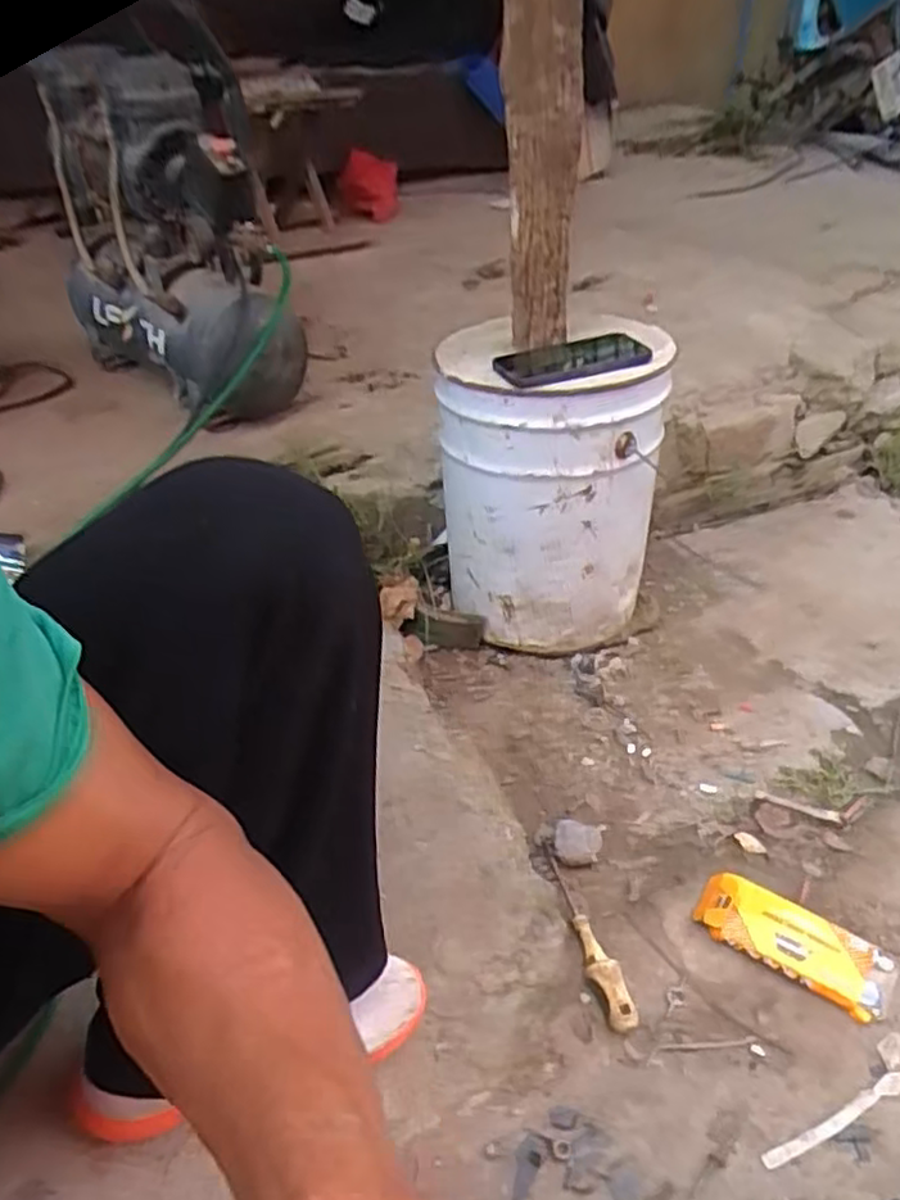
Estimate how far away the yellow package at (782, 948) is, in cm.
80.7
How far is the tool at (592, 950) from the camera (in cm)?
81.4
